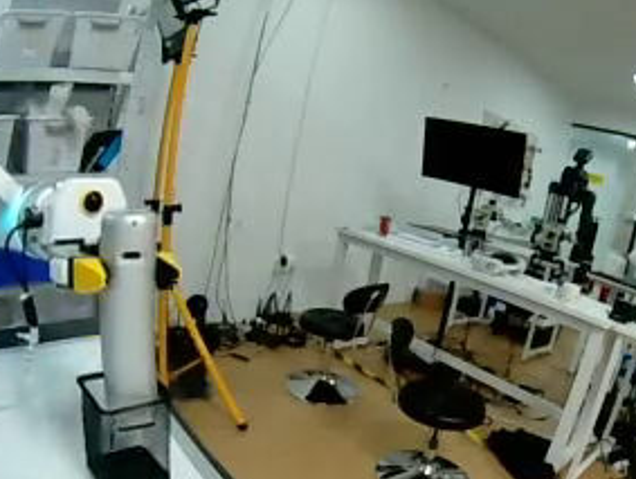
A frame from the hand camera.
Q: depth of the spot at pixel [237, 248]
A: 2.96 m
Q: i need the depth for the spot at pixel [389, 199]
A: 3.69 m
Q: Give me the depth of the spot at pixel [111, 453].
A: 0.37 m
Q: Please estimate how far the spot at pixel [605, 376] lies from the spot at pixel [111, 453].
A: 1.84 m
